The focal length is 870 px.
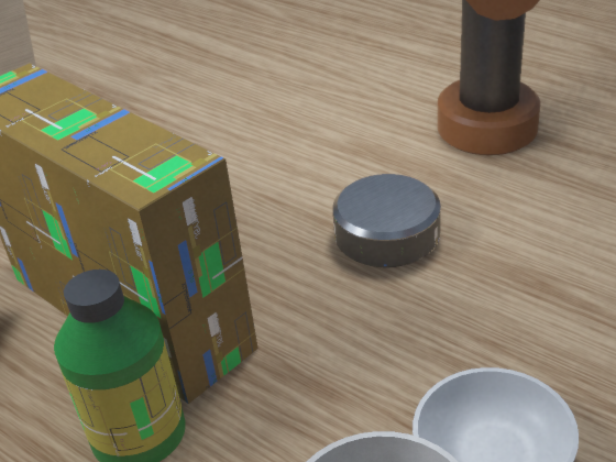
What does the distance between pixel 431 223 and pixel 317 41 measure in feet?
1.30

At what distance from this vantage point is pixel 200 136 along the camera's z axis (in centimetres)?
84.4

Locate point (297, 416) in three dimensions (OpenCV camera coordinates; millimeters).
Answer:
(-7, 120, 564)

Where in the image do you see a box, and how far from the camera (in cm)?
(112,212), 50.7 cm

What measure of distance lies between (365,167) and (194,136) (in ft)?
0.58

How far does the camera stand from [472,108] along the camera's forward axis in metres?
0.78

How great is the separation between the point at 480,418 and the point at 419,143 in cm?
33.0

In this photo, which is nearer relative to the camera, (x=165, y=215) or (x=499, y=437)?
(x=165, y=215)

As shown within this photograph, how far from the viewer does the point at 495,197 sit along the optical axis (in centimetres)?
73.1

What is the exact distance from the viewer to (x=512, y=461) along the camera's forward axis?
0.52 meters

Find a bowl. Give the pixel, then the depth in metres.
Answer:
(501,430), 0.534 metres

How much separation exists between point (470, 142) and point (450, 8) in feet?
1.04

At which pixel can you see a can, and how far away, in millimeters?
[386, 220], 661 millimeters

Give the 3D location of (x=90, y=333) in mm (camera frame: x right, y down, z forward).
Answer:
(-119, 57, 488)

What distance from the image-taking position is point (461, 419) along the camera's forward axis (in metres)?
0.54

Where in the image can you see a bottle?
(118, 374)

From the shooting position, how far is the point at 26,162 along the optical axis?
557 mm

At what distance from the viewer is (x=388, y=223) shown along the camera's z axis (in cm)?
65.8

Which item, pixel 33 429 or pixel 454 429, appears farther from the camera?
pixel 33 429

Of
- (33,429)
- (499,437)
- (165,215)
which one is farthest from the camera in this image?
(33,429)

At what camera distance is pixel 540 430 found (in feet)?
1.73
